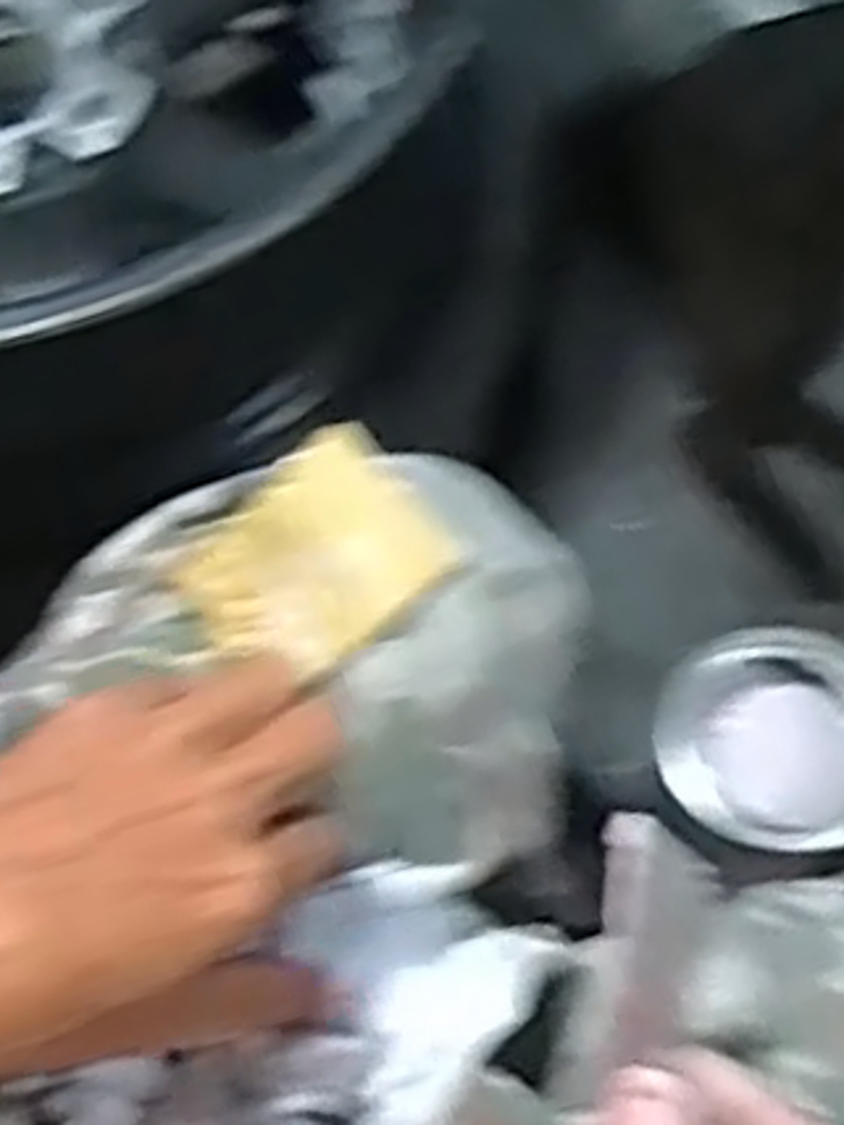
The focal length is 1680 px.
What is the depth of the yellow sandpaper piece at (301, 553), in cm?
53.4
